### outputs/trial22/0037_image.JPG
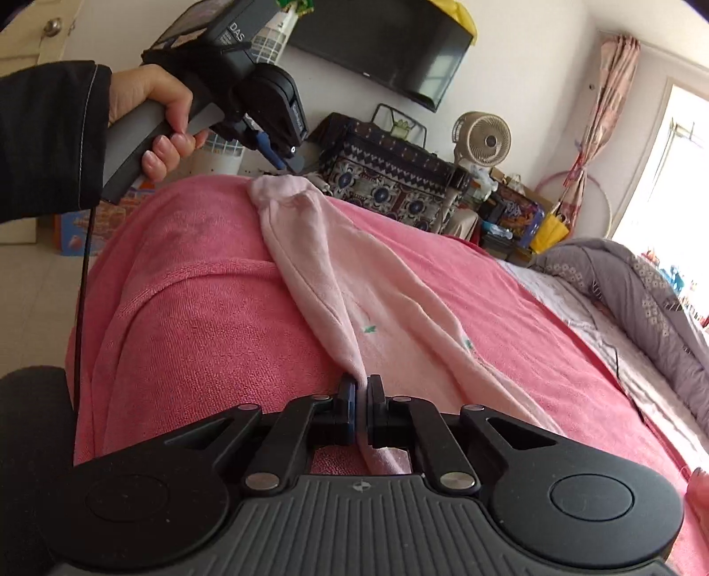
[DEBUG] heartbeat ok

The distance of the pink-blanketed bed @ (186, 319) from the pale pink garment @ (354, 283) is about 4.7 inches.
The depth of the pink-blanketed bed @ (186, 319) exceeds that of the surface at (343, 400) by 2.0 inches.
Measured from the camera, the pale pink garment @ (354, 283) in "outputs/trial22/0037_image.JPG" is 9.2 inches away.
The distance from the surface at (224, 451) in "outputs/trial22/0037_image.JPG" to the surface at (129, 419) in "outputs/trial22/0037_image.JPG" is 3.6 inches.
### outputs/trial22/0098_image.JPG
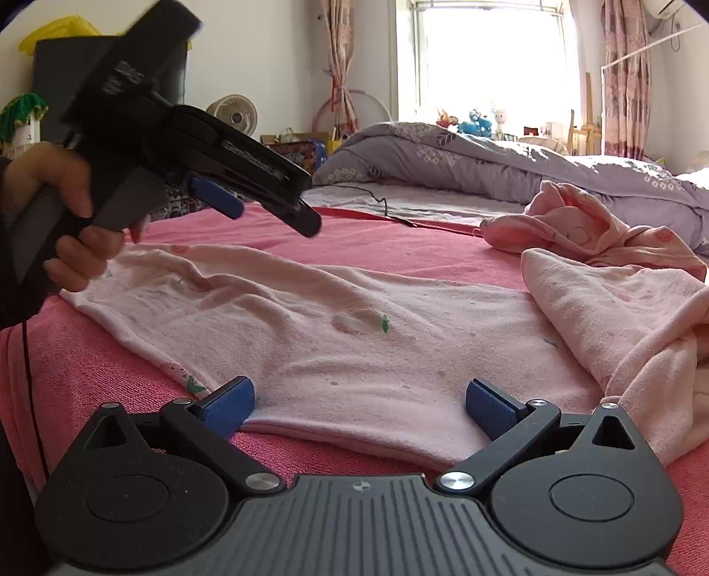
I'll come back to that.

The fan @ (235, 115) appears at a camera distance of 52.6 inches.
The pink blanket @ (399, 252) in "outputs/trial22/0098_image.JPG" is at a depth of 14.6 inches.
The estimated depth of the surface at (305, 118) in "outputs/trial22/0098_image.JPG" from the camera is 98.9 inches.
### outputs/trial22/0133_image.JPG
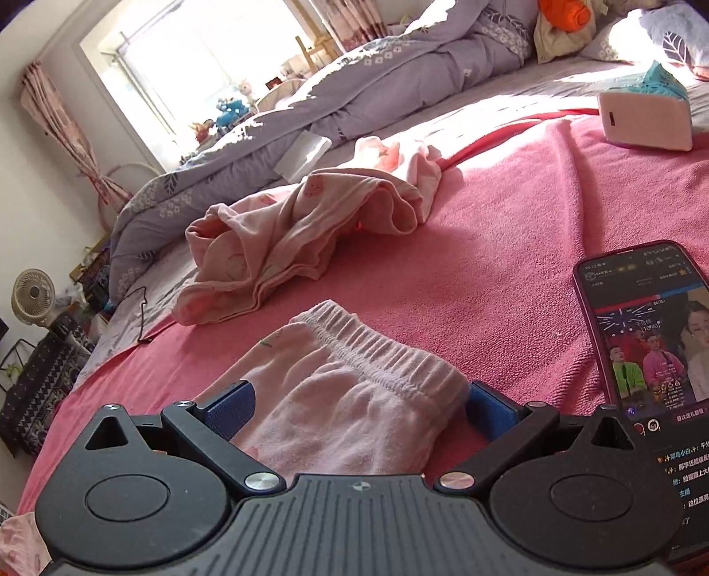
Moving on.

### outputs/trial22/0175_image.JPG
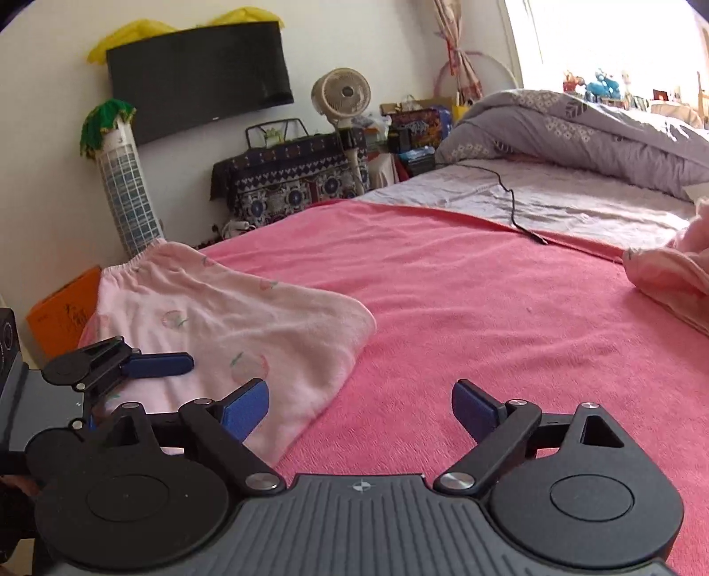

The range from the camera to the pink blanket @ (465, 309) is 10.7 inches.
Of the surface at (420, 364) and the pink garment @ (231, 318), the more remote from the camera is the pink garment @ (231, 318).
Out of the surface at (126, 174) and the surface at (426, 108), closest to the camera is the surface at (126, 174).
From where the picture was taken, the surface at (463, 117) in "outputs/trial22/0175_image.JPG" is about 37.9 inches away.
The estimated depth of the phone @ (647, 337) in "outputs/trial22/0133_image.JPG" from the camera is 4.1 inches.
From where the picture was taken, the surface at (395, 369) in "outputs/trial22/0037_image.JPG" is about 6.8 inches away.
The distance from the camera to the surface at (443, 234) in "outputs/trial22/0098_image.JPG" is 18.5 inches.
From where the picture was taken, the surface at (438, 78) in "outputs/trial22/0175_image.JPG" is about 85.9 inches away.
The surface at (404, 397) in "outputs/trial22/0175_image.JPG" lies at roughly 7.8 inches from the camera.
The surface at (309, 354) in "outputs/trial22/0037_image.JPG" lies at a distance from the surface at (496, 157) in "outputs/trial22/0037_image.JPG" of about 60.0 inches.
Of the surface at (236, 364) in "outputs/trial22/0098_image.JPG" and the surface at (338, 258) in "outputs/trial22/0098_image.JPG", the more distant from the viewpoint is the surface at (338, 258) in "outputs/trial22/0098_image.JPG".
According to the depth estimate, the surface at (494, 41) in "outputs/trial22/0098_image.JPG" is 86.5 inches from the camera.
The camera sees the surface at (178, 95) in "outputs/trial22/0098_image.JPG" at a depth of 50.7 inches.
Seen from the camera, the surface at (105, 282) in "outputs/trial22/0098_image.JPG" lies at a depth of 10.0 inches.
